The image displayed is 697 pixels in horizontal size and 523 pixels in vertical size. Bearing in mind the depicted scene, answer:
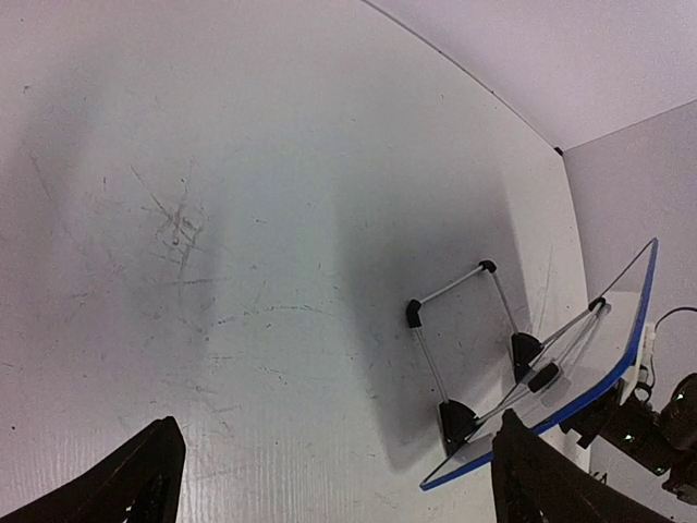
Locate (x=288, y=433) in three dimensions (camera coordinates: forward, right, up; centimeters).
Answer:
(23.5, -3.6, -12.3)

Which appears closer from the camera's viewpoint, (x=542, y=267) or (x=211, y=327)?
(x=211, y=327)

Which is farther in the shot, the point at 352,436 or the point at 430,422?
the point at 430,422

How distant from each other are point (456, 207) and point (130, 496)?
408 millimetres

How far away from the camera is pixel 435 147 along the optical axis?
414 millimetres

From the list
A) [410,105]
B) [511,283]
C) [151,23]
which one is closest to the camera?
[151,23]

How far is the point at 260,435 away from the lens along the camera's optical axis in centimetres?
22.4

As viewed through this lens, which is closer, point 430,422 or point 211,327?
point 211,327

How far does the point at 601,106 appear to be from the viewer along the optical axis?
1.971 feet

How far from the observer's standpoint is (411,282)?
1.109 ft

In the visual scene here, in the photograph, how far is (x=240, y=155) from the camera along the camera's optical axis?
10.36 inches

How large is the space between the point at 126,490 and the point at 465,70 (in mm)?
699

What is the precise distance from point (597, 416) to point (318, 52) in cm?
47.1

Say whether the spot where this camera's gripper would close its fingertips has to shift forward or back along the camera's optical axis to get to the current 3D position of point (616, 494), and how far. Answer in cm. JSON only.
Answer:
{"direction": "back", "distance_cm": 4.3}

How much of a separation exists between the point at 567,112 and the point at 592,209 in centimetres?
22.5

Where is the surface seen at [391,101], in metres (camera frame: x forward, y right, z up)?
(0.388, 0.058, 0.170)

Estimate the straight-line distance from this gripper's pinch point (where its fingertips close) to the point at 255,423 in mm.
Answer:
154

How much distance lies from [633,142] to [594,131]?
0.099 m

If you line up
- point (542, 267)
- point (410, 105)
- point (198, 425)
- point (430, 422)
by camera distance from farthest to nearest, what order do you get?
1. point (542, 267)
2. point (410, 105)
3. point (430, 422)
4. point (198, 425)

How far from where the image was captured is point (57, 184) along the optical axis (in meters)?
0.181

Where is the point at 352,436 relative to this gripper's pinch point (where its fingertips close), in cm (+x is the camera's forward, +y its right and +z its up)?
(17.0, 1.0, -8.9)

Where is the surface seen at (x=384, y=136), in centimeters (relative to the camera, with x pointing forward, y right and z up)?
(36.5, 4.7, 12.1)

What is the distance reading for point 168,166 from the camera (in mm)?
228

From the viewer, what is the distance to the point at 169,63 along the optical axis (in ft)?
0.793

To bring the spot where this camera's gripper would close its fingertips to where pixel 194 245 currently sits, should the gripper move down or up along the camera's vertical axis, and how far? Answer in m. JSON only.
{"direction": "up", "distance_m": 0.058}

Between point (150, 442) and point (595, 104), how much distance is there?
2.813 ft

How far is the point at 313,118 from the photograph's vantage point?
0.313 meters
